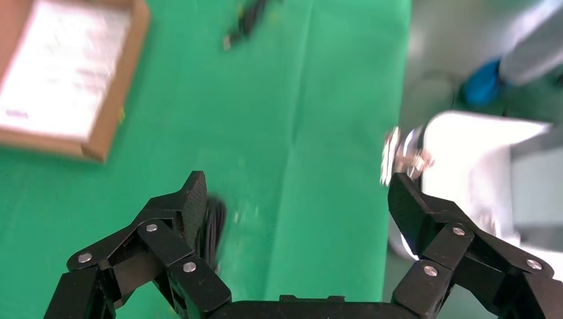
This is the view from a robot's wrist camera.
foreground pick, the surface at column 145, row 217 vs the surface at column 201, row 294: The surface at column 201, row 294.
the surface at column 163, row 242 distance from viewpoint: 0.10 m.
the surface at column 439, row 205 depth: 0.12 m.
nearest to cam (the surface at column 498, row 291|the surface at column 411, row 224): The surface at column 498, row 291.
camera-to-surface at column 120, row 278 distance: 0.10 m.
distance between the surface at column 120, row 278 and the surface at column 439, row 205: 0.13 m.
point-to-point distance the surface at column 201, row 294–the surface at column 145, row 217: 0.05 m.
